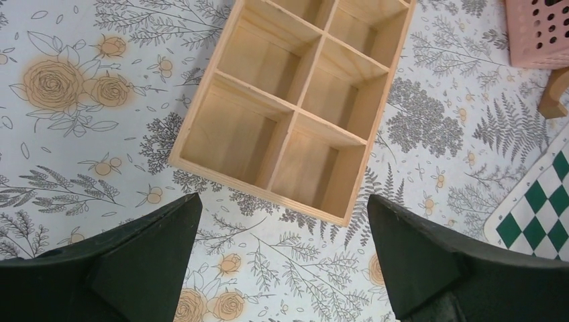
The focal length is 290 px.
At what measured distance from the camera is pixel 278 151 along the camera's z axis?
0.790ft

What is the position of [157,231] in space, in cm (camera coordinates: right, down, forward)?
(-4.5, 2.4, 10.1)

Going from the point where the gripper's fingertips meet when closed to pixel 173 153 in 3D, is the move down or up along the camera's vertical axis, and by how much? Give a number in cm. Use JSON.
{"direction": "up", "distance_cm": 2.6}

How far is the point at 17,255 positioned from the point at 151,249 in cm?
20.9

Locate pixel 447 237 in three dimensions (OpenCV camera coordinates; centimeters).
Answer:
(4.9, 2.3, 8.8)

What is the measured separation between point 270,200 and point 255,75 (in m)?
0.13

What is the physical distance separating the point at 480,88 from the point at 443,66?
2.78 inches

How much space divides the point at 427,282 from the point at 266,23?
25.6cm

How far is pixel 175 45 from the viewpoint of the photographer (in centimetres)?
26.6

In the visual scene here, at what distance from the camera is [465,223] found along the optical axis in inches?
14.60

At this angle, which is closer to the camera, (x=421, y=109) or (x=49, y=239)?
(x=49, y=239)

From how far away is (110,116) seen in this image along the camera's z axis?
0.25 m

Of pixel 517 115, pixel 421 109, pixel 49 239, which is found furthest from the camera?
pixel 517 115

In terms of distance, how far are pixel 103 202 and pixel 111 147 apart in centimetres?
4.7

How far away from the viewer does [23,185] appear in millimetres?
224

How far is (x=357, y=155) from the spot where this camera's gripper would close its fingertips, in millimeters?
144

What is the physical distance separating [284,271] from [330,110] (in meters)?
0.17

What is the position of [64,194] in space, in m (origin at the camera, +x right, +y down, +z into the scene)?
(-0.181, 0.025, 0.233)

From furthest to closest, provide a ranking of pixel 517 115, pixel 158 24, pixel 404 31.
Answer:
1. pixel 517 115
2. pixel 404 31
3. pixel 158 24

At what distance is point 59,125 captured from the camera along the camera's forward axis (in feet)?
0.77

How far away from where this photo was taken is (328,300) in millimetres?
304

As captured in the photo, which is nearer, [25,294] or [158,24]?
[25,294]

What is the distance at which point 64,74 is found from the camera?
23.6 cm

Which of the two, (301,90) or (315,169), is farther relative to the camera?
(315,169)

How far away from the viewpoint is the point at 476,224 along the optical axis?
0.38 metres

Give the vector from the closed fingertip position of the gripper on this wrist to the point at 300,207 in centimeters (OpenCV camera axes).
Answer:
(1.4, 1.7, 9.1)

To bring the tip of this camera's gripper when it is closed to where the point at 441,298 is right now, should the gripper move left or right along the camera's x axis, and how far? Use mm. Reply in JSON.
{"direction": "right", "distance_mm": 45}
